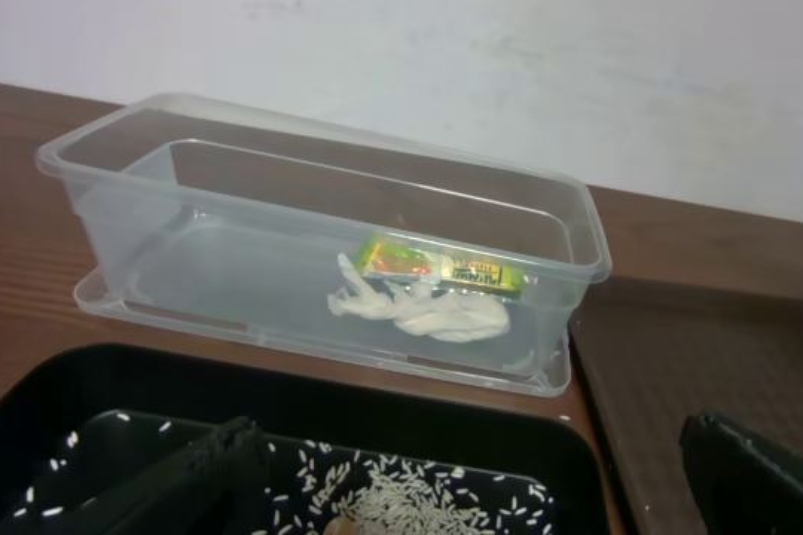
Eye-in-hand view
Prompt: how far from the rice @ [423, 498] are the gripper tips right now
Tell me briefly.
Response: The rice @ [423, 498] lies roughly 16.9 cm from the fingertips.

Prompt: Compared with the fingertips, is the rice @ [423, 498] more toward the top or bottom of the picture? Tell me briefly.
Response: The rice @ [423, 498] is closer to the bottom edge than the fingertips.

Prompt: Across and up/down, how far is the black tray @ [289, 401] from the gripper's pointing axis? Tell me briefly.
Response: The gripper should go 9.2 cm left and 9.7 cm down.

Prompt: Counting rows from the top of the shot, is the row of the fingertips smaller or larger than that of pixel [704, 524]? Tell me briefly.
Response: The row number is smaller for the fingertips.

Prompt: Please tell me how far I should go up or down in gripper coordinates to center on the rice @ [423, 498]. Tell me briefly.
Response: It's 13.8 cm down.

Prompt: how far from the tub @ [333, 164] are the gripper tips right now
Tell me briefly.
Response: The tub @ [333, 164] lies roughly 31.8 cm from the fingertips.

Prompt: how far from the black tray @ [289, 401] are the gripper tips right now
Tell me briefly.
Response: The black tray @ [289, 401] lies roughly 17.9 cm from the fingertips.

